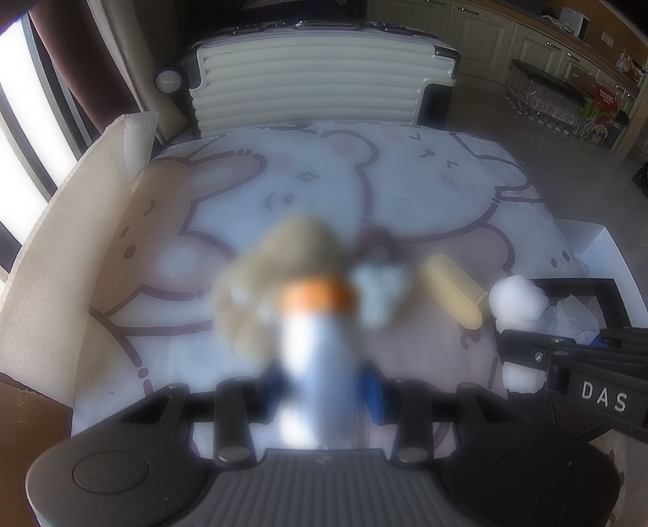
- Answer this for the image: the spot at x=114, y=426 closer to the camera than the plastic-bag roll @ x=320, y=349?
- yes
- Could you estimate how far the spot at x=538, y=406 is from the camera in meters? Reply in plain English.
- From the lens, the spot at x=538, y=406 is about 0.246 meters away.
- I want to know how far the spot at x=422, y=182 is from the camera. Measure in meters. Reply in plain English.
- The depth of the spot at x=422, y=182 is 0.424 meters.
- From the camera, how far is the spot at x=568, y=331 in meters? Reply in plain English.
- The spot at x=568, y=331 has a depth from the camera of 0.128 meters.
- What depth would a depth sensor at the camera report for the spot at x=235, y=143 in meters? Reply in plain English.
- The spot at x=235, y=143 has a depth from the camera of 0.470 meters.
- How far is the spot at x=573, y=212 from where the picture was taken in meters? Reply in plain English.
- From where the picture was taken, the spot at x=573, y=212 is about 0.684 meters away.
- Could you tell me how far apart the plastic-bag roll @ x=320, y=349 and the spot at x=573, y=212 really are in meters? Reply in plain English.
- In the real scene, the plastic-bag roll @ x=320, y=349 and the spot at x=573, y=212 are separated by 1.009 meters, point to point.
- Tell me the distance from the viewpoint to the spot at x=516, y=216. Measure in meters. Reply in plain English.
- Measured from the camera, the spot at x=516, y=216 is 0.398 meters away.
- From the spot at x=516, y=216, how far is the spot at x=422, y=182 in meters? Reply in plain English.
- The segment joining the spot at x=516, y=216 and the spot at x=422, y=182 has a length of 0.165 meters.
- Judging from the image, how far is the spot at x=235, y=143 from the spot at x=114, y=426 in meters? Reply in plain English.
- Straight-line distance, the spot at x=235, y=143 to the spot at x=114, y=426: 0.520 meters.
